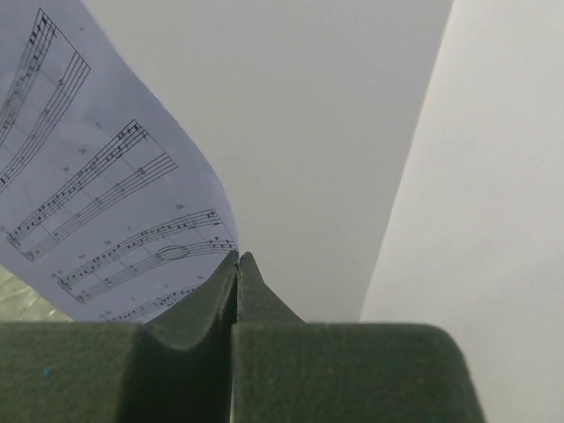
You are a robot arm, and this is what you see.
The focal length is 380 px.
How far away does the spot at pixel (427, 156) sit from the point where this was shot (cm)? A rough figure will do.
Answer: 54 cm.
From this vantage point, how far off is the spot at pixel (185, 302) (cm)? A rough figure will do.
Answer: 9 cm.
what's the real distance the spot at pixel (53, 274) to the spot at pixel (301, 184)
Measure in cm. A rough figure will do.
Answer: 53 cm.
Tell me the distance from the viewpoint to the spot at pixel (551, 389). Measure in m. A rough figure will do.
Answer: 0.26 m.
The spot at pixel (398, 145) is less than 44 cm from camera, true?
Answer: Nope.
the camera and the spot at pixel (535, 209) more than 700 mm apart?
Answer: Nope.
